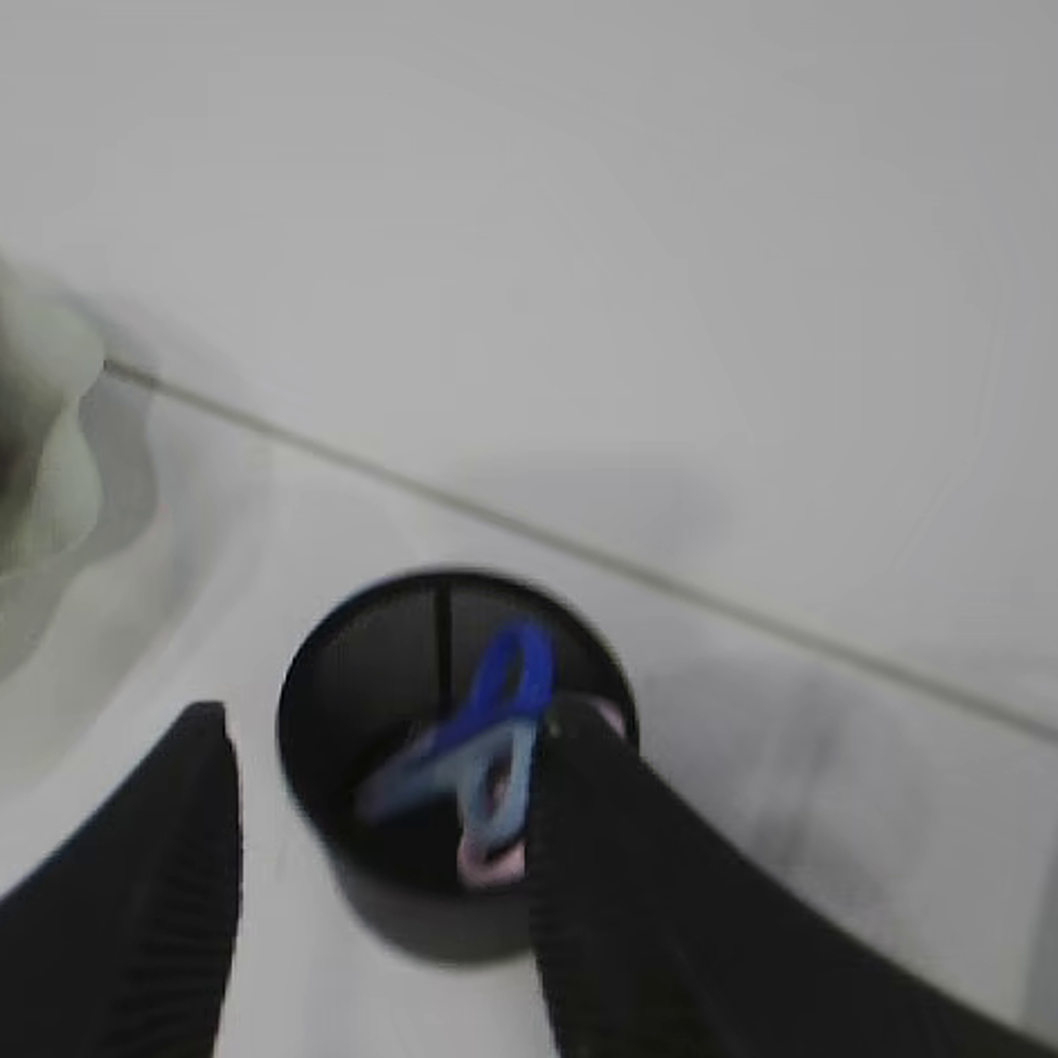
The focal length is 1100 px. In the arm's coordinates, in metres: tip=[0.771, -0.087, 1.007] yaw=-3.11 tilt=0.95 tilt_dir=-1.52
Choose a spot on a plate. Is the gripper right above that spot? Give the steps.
Plate: pixel (50, 359)
Spot straight below the gripper: (393, 984)
Gap right in the image ≈ -0.120 m
Gap up in the image ≈ 0.210 m
Image right, in the arm's axes = (cos(yaw), sin(yaw)) = (cos(-3.11), sin(-3.11)) = (-1.000, -0.032)
Image up, in the arm's axes = (-sin(yaw), cos(yaw)) = (0.032, -1.000)
Move = gap right × image right + gap up × image up = -0.120 × (-1.000, -0.032) + 0.210 × (0.032, -1.000) = (0.127, -0.206) m
Goal = tip + move = (0.771, -0.087) + (0.127, -0.206) = (0.898, -0.293) m
Distance to move = √(0.127² + (-0.206)²) = 0.242 m
Lined up (within 0.02 m)? 0.242 ≥ 0.02, so no
